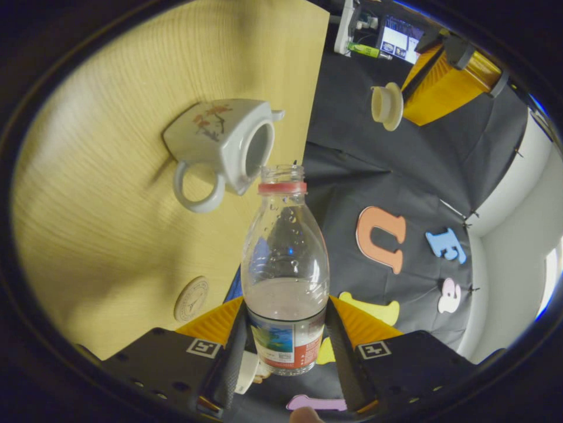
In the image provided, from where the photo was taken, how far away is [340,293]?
0.605 m

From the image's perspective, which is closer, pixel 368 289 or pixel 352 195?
pixel 368 289

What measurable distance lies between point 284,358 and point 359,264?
2.188ft

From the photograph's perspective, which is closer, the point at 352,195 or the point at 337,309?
the point at 337,309

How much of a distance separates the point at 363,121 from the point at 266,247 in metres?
0.925

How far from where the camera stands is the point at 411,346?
0.168 ft

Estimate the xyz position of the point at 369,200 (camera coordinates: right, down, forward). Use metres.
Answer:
(0.416, -0.067, 0.854)

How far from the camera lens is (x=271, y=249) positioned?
10.6 centimetres

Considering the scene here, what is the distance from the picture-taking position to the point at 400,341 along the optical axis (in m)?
0.057

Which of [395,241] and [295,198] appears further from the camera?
[395,241]

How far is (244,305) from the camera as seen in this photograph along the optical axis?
120 mm

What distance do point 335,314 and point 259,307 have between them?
0.163 ft

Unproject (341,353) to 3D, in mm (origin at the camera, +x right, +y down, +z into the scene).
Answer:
(32, 85, 73)

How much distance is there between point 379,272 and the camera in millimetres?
670

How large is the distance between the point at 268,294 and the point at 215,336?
43 millimetres

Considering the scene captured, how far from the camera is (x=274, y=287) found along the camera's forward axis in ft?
0.334

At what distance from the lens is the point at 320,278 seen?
105 millimetres
